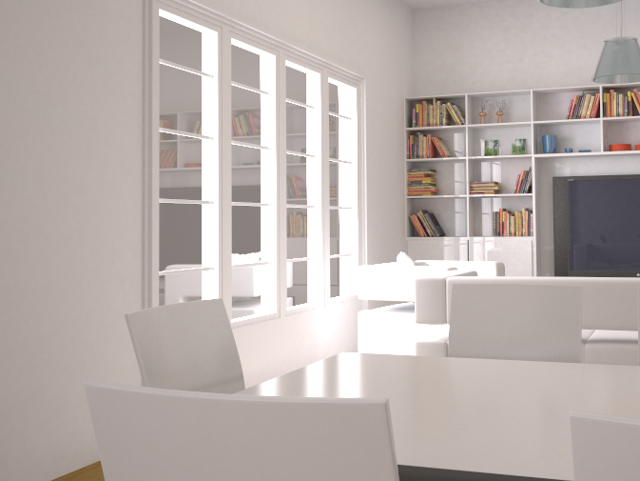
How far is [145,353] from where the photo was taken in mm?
2246

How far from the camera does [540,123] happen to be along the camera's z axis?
8219 mm

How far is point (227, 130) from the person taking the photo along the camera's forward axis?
17.8 feet

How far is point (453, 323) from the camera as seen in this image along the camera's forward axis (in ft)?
10.1

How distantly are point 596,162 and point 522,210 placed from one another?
878 mm

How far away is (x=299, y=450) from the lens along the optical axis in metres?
1.13

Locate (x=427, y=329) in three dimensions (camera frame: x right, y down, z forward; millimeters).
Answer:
(779, 639, 6117)

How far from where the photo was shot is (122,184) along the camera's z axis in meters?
4.45

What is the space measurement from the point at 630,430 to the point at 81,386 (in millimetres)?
3599

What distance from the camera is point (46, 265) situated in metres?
3.95

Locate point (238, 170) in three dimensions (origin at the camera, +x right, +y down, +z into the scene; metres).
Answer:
(-0.54, -0.47, 5.66)

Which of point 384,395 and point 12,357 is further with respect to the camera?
point 12,357

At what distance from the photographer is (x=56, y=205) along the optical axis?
401 centimetres

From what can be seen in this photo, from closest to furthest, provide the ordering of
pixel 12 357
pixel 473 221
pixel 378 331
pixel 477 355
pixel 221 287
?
1. pixel 477 355
2. pixel 12 357
3. pixel 221 287
4. pixel 378 331
5. pixel 473 221

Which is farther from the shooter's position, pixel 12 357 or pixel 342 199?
pixel 342 199

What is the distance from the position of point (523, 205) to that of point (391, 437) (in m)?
7.73

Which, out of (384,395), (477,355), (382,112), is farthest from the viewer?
(382,112)

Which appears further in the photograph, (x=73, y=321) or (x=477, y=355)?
(x=73, y=321)

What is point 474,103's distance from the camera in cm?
873

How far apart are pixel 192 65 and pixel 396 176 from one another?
3.72 m

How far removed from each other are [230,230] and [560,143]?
4278 mm

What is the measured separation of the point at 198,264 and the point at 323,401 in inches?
165

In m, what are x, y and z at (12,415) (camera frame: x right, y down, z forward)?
(-1.32, 0.75, 3.79)
